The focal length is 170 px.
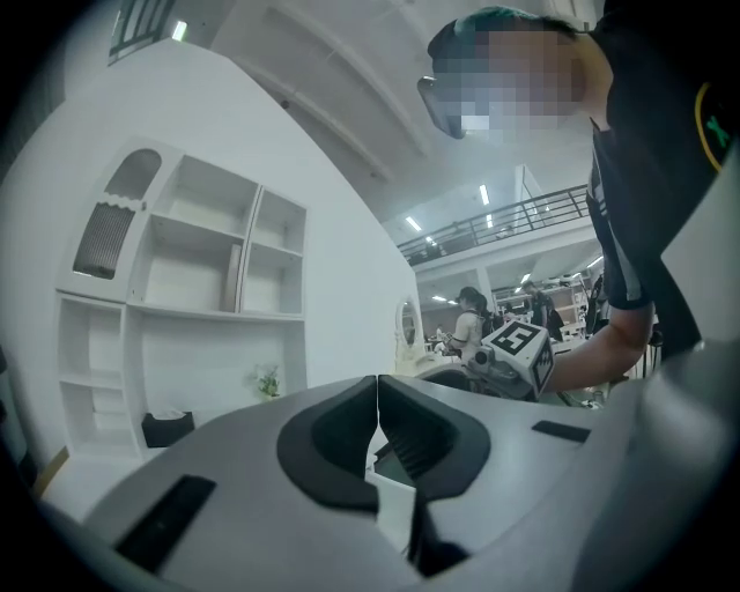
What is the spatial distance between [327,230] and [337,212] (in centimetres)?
30.3

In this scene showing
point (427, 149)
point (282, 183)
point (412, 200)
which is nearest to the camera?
point (282, 183)

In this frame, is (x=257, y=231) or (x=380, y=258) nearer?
(x=257, y=231)

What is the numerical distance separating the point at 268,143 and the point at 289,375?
166.1 cm

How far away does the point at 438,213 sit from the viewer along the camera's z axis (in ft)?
14.57

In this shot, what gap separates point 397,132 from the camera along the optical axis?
3442mm

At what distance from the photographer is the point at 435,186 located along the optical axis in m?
4.16

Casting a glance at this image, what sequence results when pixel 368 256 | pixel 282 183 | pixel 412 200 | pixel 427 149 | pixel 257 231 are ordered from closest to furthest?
pixel 257 231 → pixel 282 183 → pixel 368 256 → pixel 427 149 → pixel 412 200

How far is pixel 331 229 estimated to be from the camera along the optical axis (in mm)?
1451

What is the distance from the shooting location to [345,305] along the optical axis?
1.36 meters

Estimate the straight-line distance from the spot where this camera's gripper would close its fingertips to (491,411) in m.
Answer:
0.07

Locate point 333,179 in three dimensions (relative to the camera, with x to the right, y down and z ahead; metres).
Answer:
(-0.399, -1.215, 1.665)

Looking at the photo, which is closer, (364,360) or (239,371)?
(239,371)

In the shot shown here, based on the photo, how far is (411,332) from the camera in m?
2.14

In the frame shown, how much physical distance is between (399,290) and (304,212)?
1.61m

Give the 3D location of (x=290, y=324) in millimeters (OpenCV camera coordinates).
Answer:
(-402, 161, 824)

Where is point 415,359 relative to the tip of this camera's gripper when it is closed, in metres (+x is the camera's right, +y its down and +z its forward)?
(0.495, 0.694, 1.736)

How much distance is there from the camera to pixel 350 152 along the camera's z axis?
405.1 cm

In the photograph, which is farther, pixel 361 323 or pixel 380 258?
pixel 380 258

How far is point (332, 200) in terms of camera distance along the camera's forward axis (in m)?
1.56

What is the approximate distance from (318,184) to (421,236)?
3.90 metres

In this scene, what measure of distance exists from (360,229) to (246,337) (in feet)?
5.00

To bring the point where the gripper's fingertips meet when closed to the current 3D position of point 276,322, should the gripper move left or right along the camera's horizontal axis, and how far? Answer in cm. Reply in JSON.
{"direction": "left", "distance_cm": 44.6}

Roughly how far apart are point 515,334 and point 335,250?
1.40 metres

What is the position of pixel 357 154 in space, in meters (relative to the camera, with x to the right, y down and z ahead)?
(-0.360, -3.883, 4.135)

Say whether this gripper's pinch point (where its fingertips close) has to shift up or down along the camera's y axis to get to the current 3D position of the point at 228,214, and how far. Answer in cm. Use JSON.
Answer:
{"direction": "up", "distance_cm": 47.3}

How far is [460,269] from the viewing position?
3.84 meters
